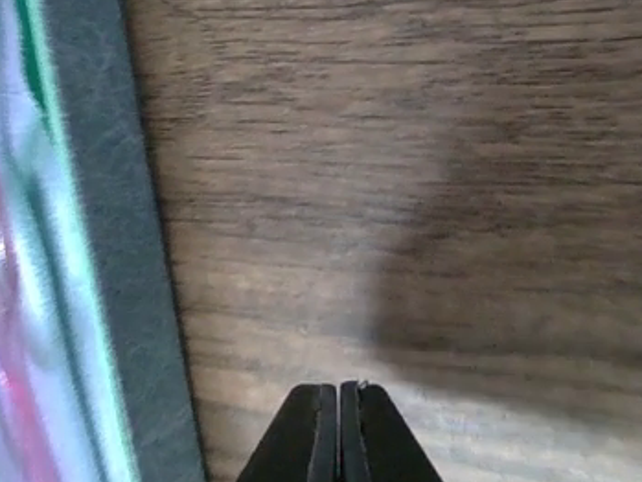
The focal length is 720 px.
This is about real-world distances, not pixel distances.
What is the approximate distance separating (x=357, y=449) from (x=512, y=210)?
34 mm

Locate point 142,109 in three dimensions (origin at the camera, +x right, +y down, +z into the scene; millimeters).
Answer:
(-27, -20, 107)

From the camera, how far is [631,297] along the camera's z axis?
8.7cm

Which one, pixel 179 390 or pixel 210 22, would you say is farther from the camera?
pixel 179 390

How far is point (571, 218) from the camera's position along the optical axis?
86 mm

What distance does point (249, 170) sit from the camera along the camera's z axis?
0.339 ft

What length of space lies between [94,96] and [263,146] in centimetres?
2.4

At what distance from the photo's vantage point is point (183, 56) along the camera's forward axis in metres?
0.101

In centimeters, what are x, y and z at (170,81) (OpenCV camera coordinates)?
(-2.2, -2.3, 10.3)

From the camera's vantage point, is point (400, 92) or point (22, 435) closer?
point (400, 92)

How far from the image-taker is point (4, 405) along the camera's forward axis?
0.117 metres

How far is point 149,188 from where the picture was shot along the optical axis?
107mm

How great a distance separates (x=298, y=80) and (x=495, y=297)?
0.126 ft

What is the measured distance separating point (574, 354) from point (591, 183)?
0.023 metres

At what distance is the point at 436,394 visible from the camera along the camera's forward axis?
0.341 ft

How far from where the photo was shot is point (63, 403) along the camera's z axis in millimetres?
113

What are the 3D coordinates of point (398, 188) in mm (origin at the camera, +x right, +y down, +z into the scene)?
(10, -7, 94)

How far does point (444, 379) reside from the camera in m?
0.103
